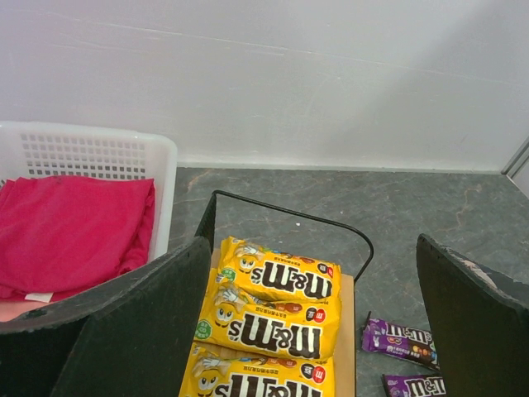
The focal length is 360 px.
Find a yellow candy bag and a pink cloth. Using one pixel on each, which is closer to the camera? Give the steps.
Yellow candy bag: at (280, 276), depth ≈ 33.3 cm
Pink cloth: at (61, 237), depth ≈ 45.2 cm
Compare the depths: 33.3 < 45.2
Closer to the camera: yellow candy bag
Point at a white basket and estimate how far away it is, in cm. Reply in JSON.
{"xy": [10, 149], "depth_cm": 50.9}
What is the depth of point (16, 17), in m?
0.47
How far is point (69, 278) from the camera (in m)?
0.42
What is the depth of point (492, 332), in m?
0.09
